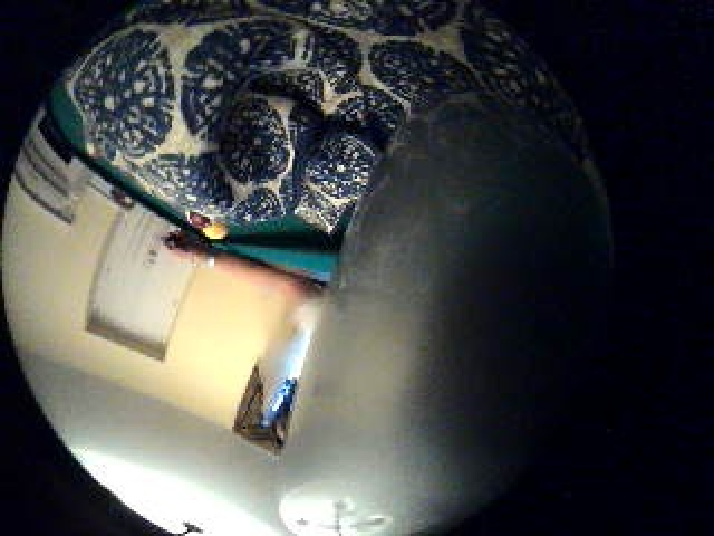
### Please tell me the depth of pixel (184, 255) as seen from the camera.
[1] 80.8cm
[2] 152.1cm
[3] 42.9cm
[3]

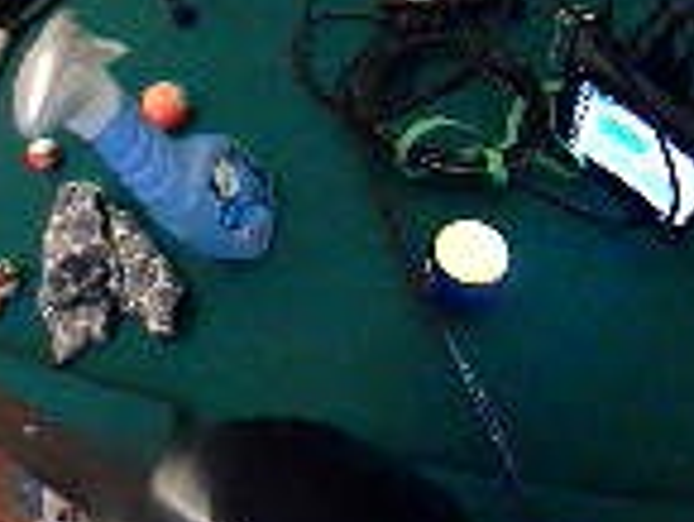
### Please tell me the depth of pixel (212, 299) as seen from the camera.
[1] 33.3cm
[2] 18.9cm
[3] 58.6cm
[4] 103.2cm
[1]

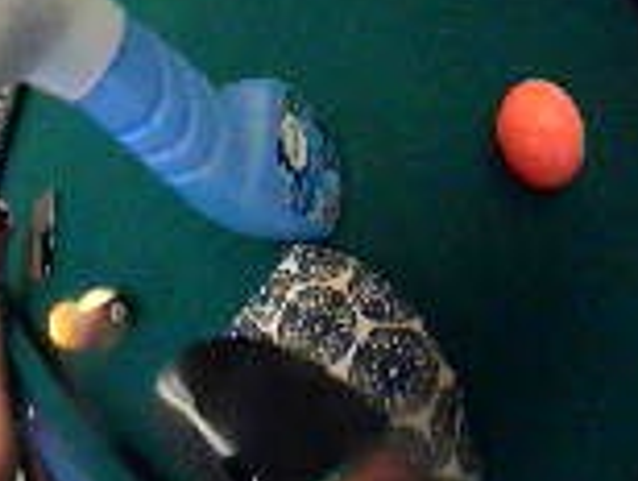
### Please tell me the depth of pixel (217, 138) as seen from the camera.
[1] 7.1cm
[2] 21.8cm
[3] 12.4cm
[3]

